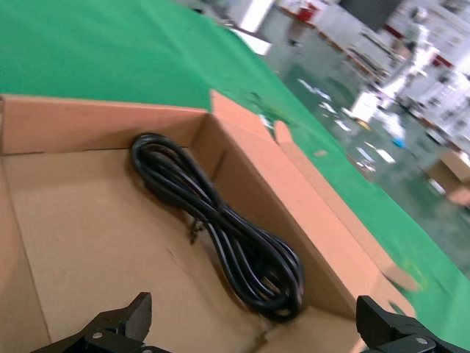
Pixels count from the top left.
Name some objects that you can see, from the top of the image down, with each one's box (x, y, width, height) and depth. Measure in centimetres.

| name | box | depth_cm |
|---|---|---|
| open cardboard box | [0, 93, 414, 260] | 19.4 |
| black coiled cable | [131, 133, 173, 189] | 22.9 |
| brown cardboard box | [427, 150, 43, 55] | 327.6 |

